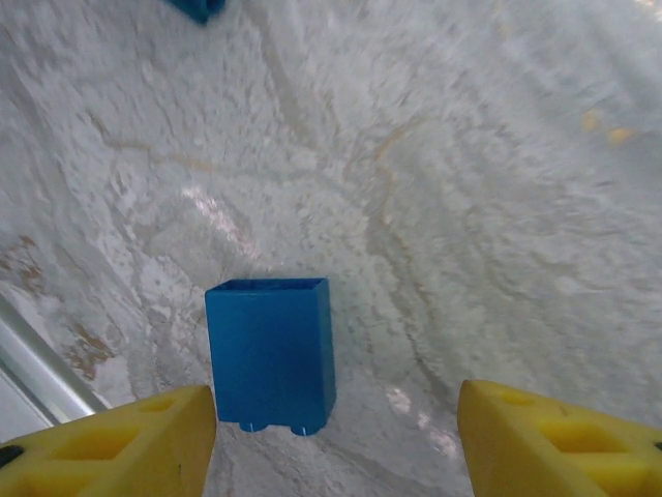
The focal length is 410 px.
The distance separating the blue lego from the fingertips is 1 inch.
